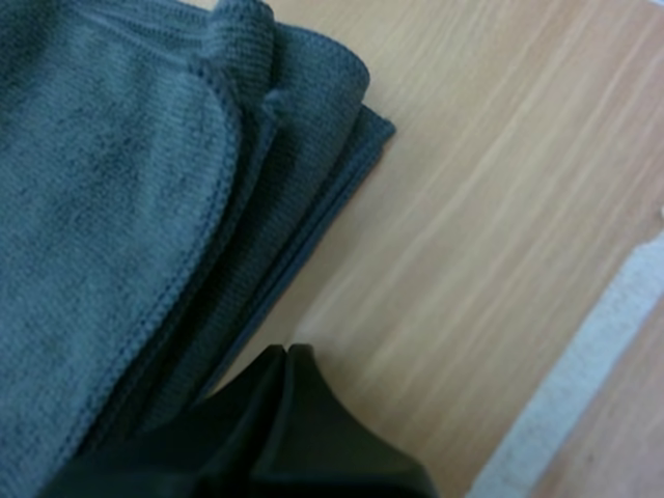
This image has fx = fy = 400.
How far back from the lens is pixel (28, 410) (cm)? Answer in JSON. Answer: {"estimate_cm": 10.8}
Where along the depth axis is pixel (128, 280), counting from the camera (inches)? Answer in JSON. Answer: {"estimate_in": 4.4}
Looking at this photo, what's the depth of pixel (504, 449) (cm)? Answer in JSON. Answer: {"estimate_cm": 10.6}
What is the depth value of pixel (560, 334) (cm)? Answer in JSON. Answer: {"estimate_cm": 11.0}
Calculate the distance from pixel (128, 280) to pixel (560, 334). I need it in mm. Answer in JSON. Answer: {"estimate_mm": 121}
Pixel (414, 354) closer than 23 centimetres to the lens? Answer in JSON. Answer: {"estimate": true}
